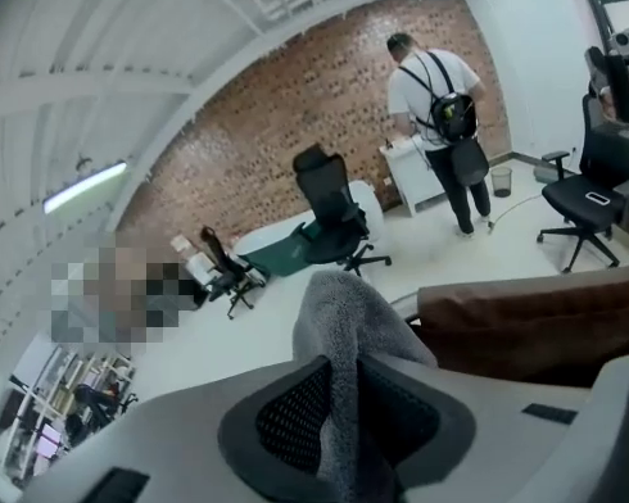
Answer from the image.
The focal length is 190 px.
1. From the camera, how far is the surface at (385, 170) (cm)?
approximately 228.7 cm
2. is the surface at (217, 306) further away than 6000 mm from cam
no
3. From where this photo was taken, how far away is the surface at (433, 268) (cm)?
approximately 144.3 cm
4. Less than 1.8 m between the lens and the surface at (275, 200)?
no
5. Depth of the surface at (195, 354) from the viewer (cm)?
approximately 240.3 cm
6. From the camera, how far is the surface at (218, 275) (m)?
approximately 2.668 m
